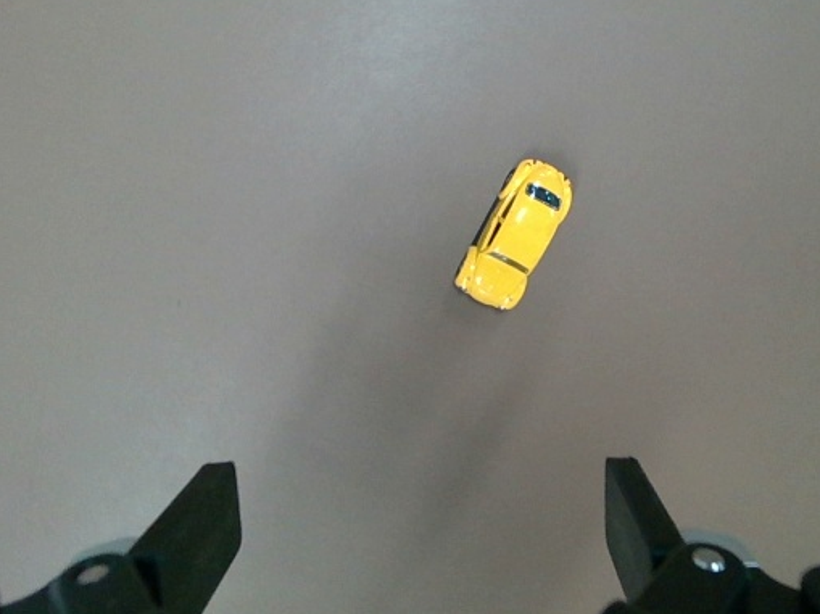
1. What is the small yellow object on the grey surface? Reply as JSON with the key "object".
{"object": "toy car"}
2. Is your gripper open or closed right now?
My gripper is open.
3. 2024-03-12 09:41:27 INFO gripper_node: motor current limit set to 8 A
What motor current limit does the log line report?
The log line reports a motor current limit of 8 A.
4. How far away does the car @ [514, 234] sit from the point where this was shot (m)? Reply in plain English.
Approximately 0.414 meters.
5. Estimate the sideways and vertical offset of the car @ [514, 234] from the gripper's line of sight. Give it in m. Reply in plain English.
Move 0.046 meters to the right and 0.036 meters up to align with the car @ [514, 234].
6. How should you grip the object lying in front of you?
I should close my fingers gently across its narrow sides, since it may roll if pushed along its length.
